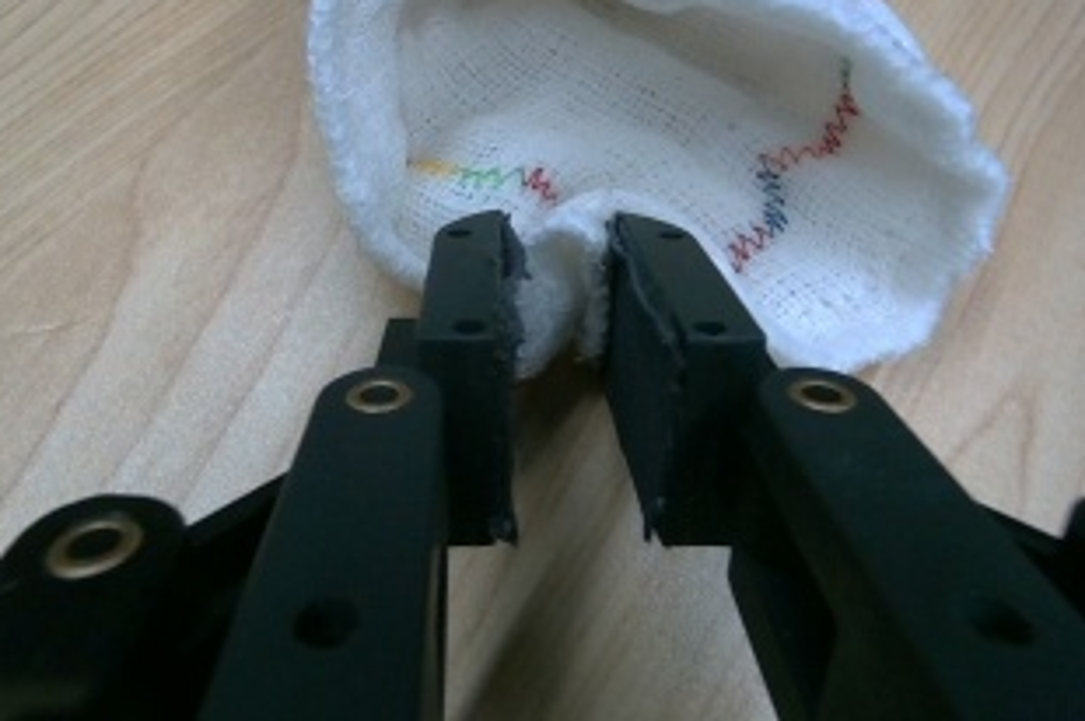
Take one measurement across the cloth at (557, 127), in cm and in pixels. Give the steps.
Real size ≈ 7.8 cm
Edges: (323, 127), (971, 127)
Size in the image = 971 − 323 = 648 px
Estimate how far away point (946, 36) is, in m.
0.143
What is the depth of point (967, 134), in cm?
9.0
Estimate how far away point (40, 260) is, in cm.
11.5
